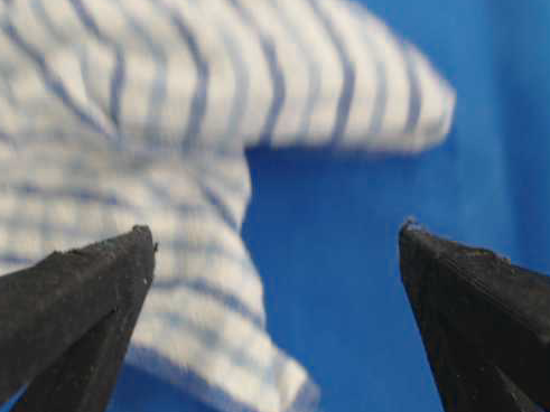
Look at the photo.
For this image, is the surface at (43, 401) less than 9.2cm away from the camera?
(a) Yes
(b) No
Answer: (b) No
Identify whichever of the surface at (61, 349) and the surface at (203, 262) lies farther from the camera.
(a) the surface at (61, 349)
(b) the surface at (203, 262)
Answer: (b) the surface at (203, 262)
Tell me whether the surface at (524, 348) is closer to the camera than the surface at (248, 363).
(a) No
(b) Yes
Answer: (b) Yes
